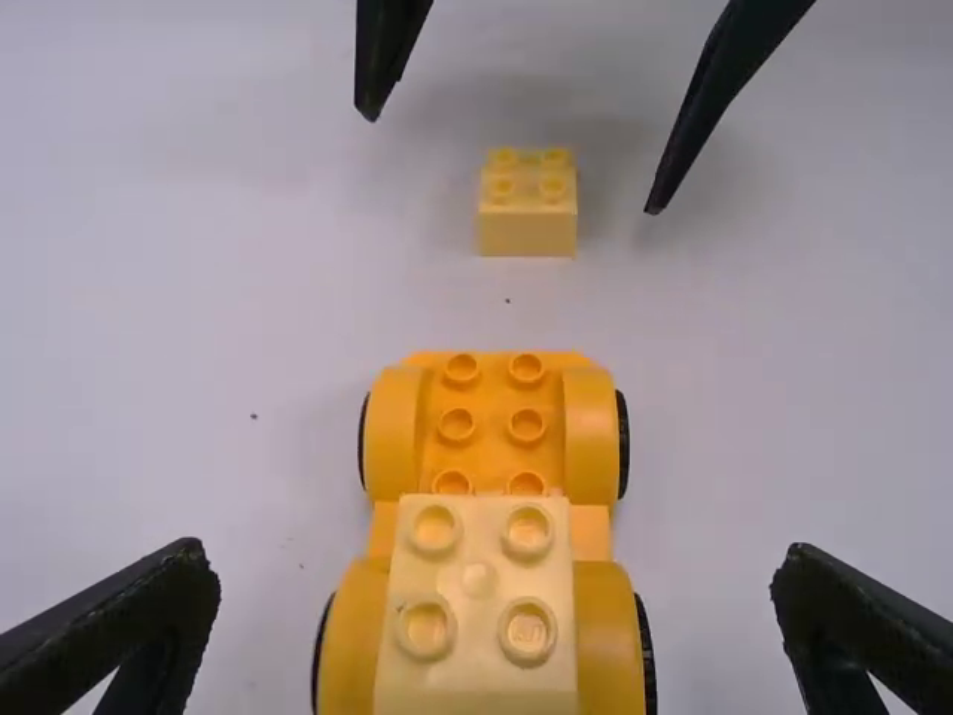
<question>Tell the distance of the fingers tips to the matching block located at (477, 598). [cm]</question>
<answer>0.6 centimeters</answer>
